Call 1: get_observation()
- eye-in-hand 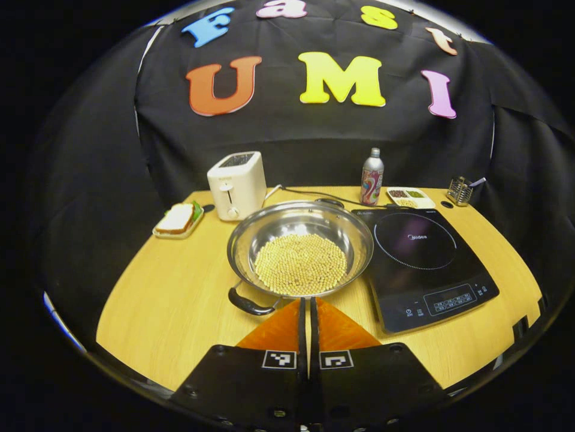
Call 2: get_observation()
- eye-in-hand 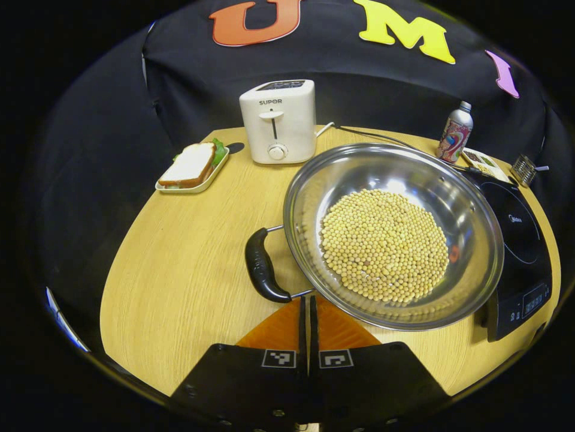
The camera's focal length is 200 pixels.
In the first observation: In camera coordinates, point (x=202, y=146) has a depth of six hundred eighty-three millimetres.
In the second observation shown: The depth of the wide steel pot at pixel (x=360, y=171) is two hundred fifty-six millimetres.
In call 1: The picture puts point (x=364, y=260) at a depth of two hundred eighty millimetres.
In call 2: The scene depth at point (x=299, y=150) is three hundred eleven millimetres.
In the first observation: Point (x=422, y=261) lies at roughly two hundred sixty-nine millimetres from the camera.
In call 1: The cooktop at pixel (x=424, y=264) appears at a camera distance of two hundred sixty-two millimetres.
